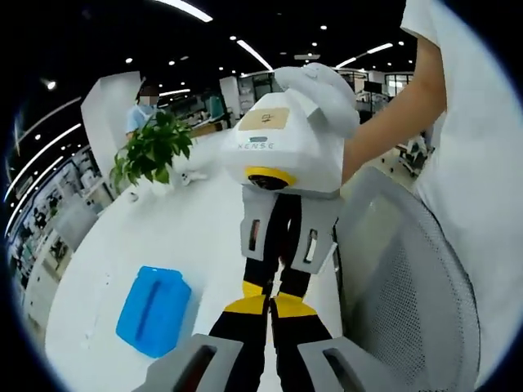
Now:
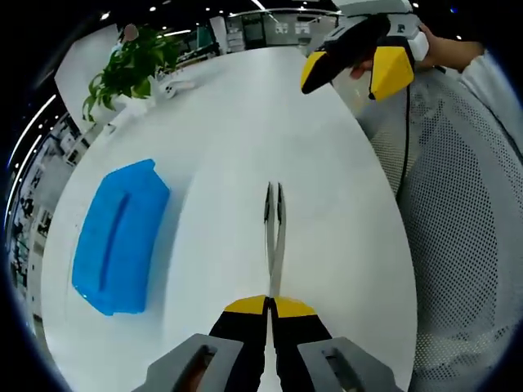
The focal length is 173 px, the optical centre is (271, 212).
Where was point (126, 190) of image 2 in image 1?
[159, 280]
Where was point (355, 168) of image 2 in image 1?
[314, 284]
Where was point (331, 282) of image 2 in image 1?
hidden
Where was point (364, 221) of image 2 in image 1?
hidden
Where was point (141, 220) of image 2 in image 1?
[175, 308]
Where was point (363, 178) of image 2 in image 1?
[317, 291]
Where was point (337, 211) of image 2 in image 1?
hidden
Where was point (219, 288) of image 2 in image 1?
hidden
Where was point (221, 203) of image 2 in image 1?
[224, 305]
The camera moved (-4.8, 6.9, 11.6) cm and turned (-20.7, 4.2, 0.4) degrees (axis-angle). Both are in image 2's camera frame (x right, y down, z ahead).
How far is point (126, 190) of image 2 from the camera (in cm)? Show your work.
Same point in image 1: (159, 280)
Lens distortion: too large to triangulate
Estimated depth ≈ 18.9 cm
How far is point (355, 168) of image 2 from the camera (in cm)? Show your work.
Same point in image 1: (314, 284)
Lens distortion: too large to triangulate
Estimated depth ≈ 18.1 cm
